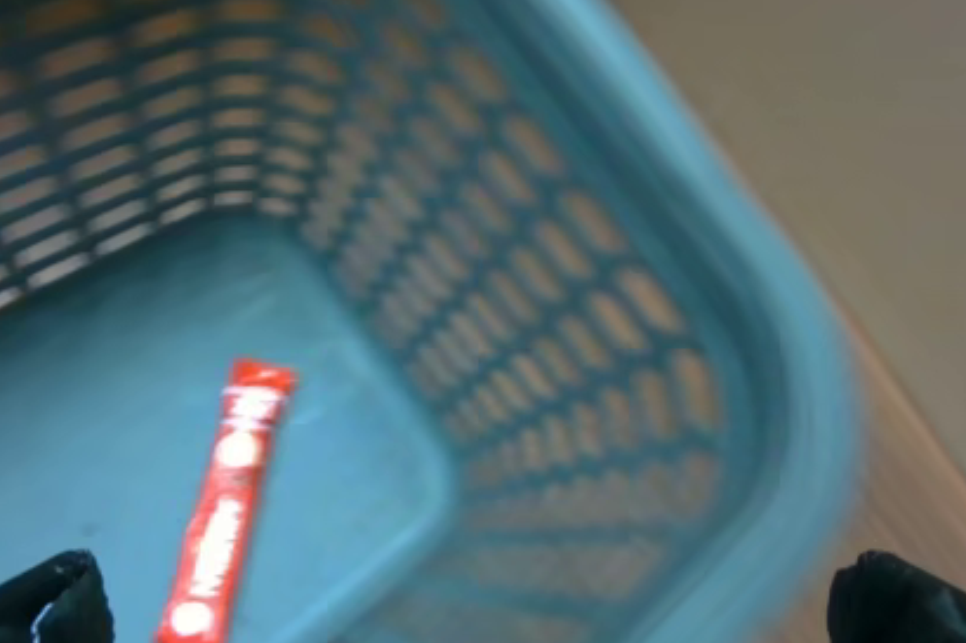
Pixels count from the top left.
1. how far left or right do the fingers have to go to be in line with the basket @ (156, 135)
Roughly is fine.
15 centimeters left
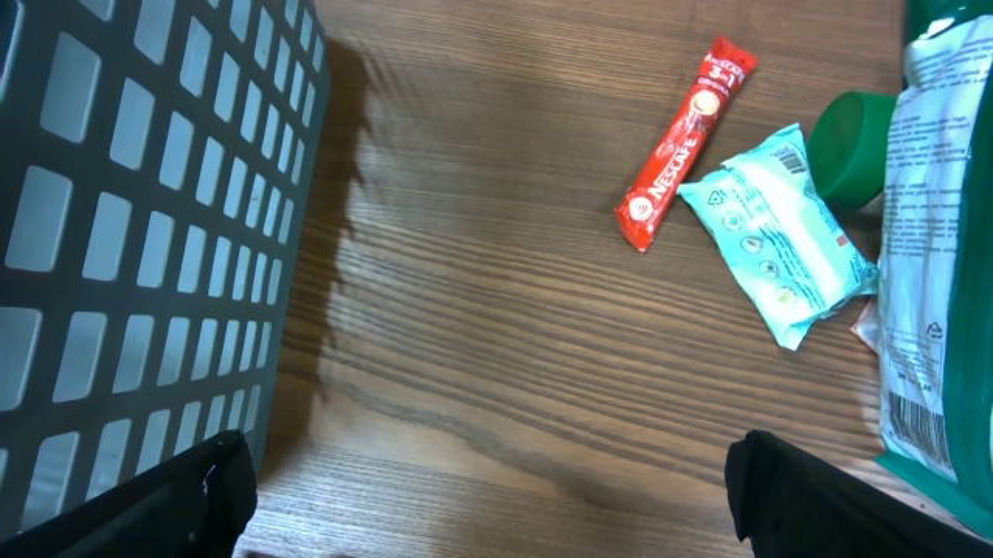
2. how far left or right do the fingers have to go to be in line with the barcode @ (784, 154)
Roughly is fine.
17 centimeters right
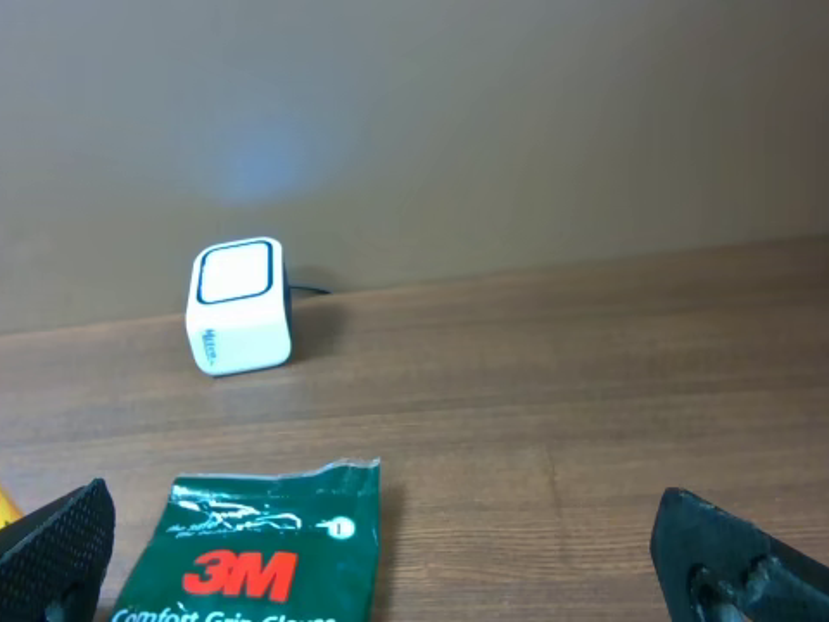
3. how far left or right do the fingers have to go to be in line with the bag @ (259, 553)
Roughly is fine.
7 centimeters left
